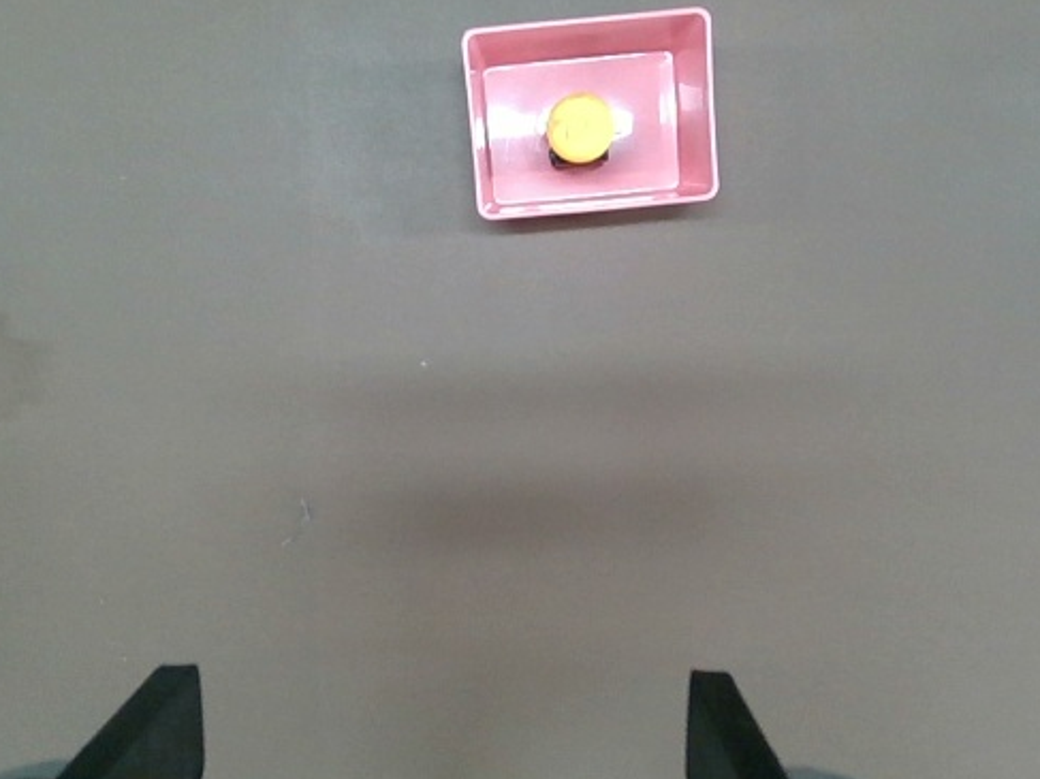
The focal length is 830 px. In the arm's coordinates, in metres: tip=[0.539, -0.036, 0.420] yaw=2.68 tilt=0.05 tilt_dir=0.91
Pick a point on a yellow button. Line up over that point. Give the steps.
Yellow button: pixel (579, 133)
Where the gripper would land: (491, 379)
Error right in the image ≈ 0.054 m
Error up in the image ≈ 0.153 m
Image right, in the arm's axes = (cos(yaw), sin(yaw)) = (cos(2.68), sin(2.68)) = (-0.895, 0.445)
Image up, in the arm's axes = (-sin(yaw), cos(yaw)) = (-0.445, -0.895)
Move = error right × image right + error up × image up = 0.054 × (-0.895, 0.445) + 0.153 × (-0.445, -0.895) = (-0.116, -0.113) m
Target = tip + move = (0.539, -0.036) + (-0.116, -0.113) = (0.423, -0.149) m
Length of the move = √((-0.116)² + (-0.113)²) = 0.162 m
Lined up before moving (within 0.02 m)? 0.162 ≥ 0.02, so no
